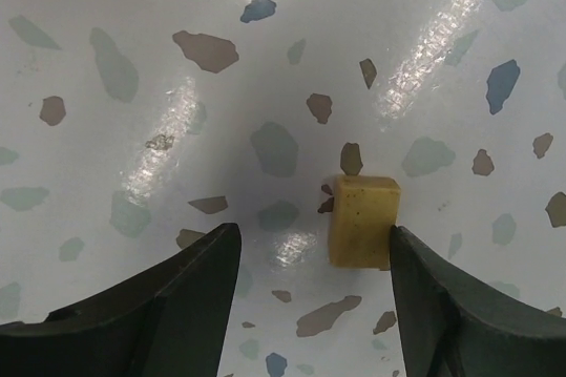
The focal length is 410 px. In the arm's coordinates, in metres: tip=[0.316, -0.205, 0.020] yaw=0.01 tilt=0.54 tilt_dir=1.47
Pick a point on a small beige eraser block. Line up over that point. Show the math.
Small beige eraser block: pixel (365, 199)
Going straight down, the gripper lands at: (313, 220)
Gap right in the picture ~ 0.018 m
Gap up in the picture ~ 0.014 m
Picture right, in the arm's axes = (cos(yaw), sin(yaw)) = (cos(0.01), sin(0.01)) = (1.000, 0.010)
Picture up, in the arm's axes = (-sin(yaw), cos(yaw)) = (-0.010, 1.000)
Move = gap right * picture right + gap up * picture up = 0.018 * (1.000, 0.010) + 0.014 * (-0.010, 1.000) = (0.018, 0.014) m
Target = tip + move = (0.316, -0.205) + (0.018, 0.014) = (0.334, -0.191) m
Length of the move = sqrt(0.018**2 + 0.014**2) = 0.023 m
Lined up before the move (within 0.02 m)? 0.023 >= 0.02, so no
